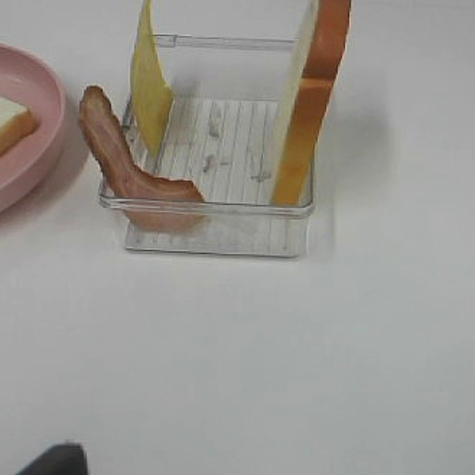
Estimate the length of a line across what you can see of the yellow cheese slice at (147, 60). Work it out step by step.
Actual span ~ 9.5 cm
Opposite edges: (141, 11), (158, 148)
Apparent span = sqrt((158 - 141)**2 + (148 - 11)**2) = 138 px
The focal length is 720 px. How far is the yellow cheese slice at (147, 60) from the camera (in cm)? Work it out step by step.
Distance = focal length * actual span / apparent span = 720 * 9.5 / 138 = 49.6 cm
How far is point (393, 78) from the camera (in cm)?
60.6
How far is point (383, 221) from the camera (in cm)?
50.0
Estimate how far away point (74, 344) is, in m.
0.429
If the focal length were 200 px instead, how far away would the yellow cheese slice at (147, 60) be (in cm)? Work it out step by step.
Distance = focal length * actual span / apparent span = 200 * 9.5 / 138 = 13.8 cm
